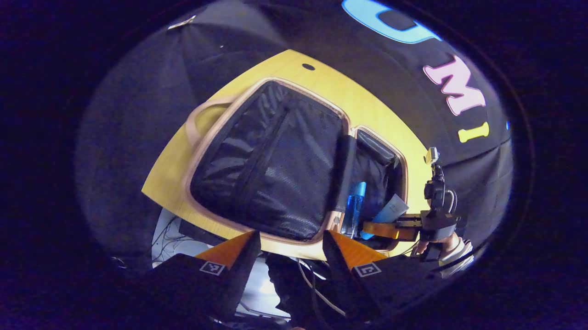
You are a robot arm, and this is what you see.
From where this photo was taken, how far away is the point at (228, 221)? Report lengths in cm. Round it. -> 20 centimeters.
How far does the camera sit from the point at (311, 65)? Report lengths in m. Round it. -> 0.49 meters.
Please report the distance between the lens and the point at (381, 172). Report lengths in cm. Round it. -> 39 centimeters.
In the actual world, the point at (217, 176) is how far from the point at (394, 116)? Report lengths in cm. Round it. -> 85 centimeters.
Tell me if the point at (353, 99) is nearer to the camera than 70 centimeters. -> Yes.
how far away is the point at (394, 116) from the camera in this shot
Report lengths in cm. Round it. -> 62 centimeters.
